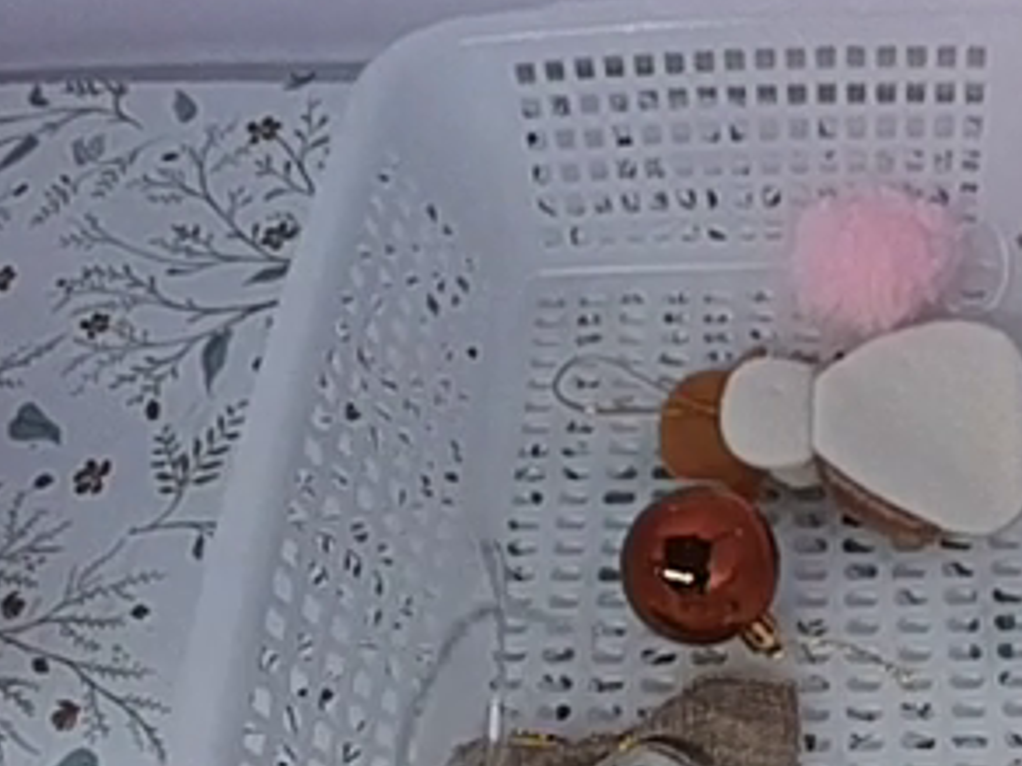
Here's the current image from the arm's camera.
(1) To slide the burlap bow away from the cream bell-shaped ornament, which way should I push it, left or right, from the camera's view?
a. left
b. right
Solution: a
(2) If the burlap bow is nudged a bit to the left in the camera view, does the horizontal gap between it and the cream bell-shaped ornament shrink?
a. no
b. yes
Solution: a
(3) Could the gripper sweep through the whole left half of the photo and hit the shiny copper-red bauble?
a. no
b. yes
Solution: a
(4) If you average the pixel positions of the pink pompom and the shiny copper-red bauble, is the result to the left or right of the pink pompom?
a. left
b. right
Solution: a
